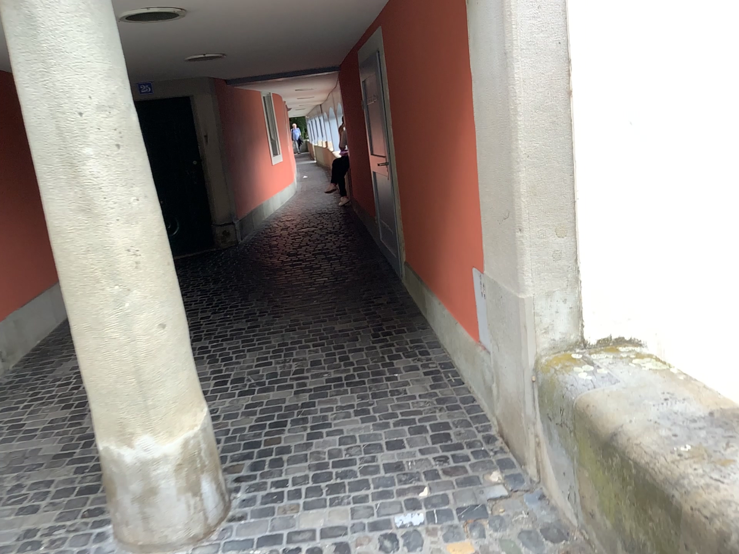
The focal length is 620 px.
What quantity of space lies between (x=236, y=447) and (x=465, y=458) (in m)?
1.08

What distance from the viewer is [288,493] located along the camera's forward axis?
2559 mm

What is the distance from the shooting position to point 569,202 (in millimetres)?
2232

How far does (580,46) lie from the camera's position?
2107 mm

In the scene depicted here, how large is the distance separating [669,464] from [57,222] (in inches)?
81.3

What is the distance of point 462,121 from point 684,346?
4.36 ft

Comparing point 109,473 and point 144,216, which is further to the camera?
point 109,473

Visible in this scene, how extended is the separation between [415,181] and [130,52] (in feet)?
8.12

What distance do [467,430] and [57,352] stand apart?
3.30m

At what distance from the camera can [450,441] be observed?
2.79 m

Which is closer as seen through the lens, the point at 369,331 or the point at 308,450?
the point at 308,450

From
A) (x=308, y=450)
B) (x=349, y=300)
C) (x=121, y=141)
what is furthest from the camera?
(x=349, y=300)

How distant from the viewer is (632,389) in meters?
1.94

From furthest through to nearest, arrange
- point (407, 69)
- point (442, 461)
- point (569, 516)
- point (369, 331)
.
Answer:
1. point (369, 331)
2. point (407, 69)
3. point (442, 461)
4. point (569, 516)

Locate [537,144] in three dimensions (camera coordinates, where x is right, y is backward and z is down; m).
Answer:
(0.61, -2.15, -0.46)

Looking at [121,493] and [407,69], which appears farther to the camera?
[407,69]

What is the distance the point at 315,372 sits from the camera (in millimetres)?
3686

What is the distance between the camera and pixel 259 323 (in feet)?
15.3

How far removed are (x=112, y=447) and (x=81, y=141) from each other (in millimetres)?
1147

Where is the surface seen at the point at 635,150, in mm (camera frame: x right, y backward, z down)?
(976, -2209, -457)

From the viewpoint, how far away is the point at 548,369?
2.21m

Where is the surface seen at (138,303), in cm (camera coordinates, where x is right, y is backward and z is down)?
(-80, -219, 9)

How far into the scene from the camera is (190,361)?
92.4 inches
